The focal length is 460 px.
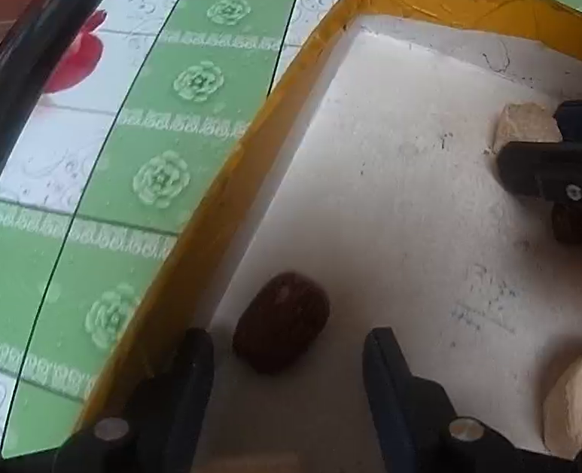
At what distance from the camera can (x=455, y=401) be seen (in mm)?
123

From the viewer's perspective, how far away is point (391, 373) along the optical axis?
0.317ft

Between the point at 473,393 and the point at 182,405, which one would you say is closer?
the point at 182,405

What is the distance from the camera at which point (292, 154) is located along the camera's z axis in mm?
156

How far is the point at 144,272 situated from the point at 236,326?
0.134ft

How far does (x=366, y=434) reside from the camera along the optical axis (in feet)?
0.39

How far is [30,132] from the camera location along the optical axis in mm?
166

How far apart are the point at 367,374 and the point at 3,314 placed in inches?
4.68

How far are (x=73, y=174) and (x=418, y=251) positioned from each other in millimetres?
126

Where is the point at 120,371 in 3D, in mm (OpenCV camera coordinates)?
(-37, 29, 92)

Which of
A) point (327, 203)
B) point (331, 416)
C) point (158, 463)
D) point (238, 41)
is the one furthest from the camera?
point (238, 41)

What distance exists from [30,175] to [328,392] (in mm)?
134

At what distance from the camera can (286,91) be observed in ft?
0.43

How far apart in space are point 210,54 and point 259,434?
150mm

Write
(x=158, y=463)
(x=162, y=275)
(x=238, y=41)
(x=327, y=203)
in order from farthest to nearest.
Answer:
(x=238, y=41)
(x=327, y=203)
(x=162, y=275)
(x=158, y=463)

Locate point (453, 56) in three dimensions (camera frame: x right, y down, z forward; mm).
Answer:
(70, -77, 180)

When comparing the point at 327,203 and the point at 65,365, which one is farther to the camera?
the point at 327,203

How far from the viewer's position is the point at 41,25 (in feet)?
0.61

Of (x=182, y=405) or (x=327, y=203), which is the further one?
(x=327, y=203)

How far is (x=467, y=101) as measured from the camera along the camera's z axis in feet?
0.56

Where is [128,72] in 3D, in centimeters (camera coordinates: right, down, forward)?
(-7.0, -7.0, 18.0)

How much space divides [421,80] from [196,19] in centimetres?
10.6

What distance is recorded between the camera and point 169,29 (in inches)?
7.60
